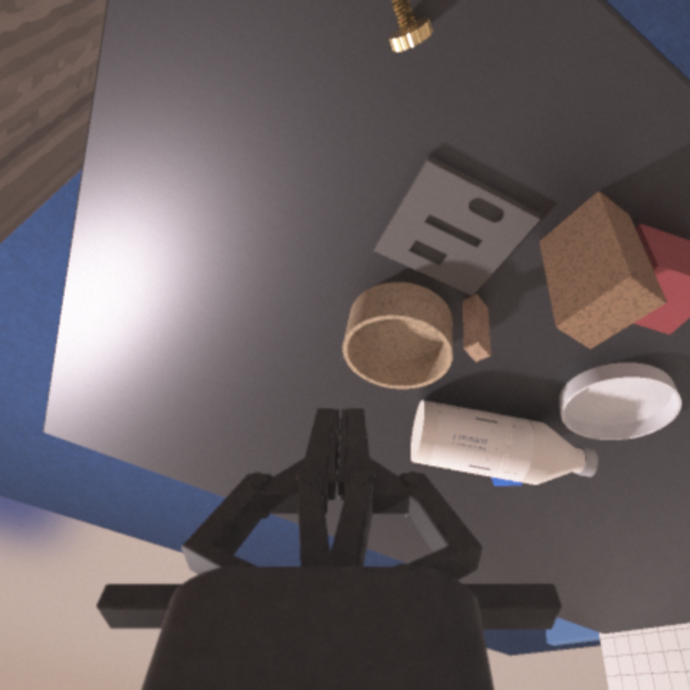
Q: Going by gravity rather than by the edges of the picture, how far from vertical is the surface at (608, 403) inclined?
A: About 90°.
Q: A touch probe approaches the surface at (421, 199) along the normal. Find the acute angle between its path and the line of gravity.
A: About 0°.
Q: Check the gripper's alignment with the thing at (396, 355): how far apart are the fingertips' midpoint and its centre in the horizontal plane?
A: About 180 millimeters.
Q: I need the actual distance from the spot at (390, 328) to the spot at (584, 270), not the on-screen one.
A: About 188 millimeters.
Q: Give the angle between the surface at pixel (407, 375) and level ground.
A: About 90°.
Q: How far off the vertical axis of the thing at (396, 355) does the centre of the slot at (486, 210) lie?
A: About 142 millimeters.
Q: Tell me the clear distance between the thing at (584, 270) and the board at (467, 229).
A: About 16 millimeters.
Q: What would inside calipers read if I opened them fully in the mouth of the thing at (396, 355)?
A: About 90 millimeters.
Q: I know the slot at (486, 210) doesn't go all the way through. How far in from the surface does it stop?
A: About 7 millimeters.
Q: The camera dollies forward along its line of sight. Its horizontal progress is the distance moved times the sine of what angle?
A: About 48°.
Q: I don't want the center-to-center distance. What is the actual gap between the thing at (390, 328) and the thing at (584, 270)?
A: About 95 millimeters.
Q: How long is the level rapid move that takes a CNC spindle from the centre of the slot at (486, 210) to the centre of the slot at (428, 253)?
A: About 57 millimeters.
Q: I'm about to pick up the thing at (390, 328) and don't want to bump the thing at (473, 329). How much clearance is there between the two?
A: About 15 millimeters.
